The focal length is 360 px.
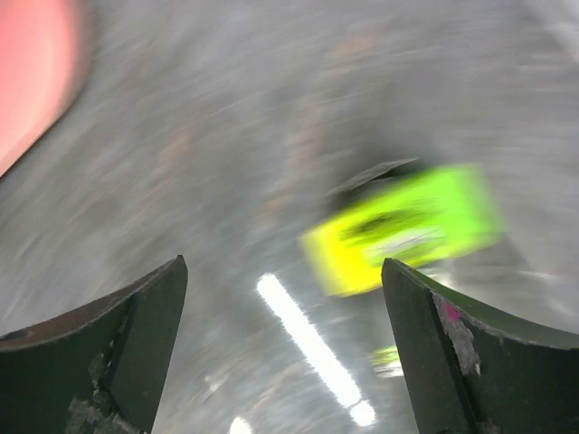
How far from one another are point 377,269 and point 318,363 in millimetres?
115

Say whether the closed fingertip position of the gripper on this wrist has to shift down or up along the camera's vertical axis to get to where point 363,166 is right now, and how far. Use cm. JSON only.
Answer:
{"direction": "up", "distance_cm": 5.9}

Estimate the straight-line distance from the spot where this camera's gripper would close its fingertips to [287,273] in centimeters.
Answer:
14.1

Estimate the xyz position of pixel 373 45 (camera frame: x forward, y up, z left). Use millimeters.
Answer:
(257, 126, -62)

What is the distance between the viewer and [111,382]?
86mm

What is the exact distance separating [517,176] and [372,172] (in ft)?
0.320

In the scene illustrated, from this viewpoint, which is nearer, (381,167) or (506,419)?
(506,419)

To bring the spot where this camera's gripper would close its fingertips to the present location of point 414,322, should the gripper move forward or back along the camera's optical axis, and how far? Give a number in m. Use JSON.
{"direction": "back", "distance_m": 0.038}

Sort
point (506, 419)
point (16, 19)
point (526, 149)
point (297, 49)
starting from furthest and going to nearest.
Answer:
point (16, 19) → point (297, 49) → point (526, 149) → point (506, 419)

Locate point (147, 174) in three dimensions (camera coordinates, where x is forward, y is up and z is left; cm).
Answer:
(31.3, 3.9, 12.5)

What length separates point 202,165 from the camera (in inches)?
11.76

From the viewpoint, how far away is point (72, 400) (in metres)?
0.070

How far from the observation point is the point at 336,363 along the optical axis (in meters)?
0.284

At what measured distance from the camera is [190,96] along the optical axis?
296 millimetres

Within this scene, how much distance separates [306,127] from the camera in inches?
10.80

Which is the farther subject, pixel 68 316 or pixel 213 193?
pixel 213 193

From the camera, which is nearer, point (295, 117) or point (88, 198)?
point (295, 117)

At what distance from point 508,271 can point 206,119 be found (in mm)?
258

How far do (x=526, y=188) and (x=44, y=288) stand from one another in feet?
1.427

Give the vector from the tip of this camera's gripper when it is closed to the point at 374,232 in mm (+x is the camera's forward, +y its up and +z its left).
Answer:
(69, 12, -55)

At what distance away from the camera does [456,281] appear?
25.6 centimetres

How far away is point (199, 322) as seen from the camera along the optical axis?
0.312 meters

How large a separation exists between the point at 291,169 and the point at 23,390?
237mm

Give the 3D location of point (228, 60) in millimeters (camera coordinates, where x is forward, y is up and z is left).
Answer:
(285, 128, 48)

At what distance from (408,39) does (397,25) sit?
0.013 m

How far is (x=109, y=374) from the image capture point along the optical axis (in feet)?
0.279

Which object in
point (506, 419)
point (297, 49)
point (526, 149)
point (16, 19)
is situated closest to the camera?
point (506, 419)
